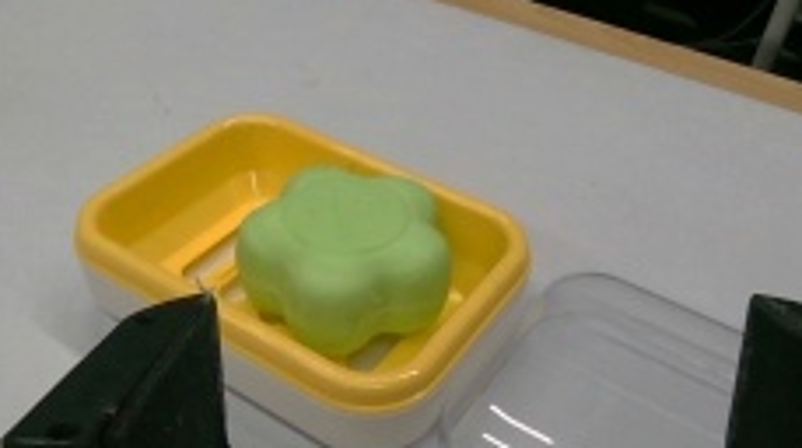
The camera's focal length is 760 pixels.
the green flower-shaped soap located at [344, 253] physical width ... 6.2 centimetres
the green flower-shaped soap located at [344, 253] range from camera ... 21.6 centimetres
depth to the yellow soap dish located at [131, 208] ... 25.1 centimetres
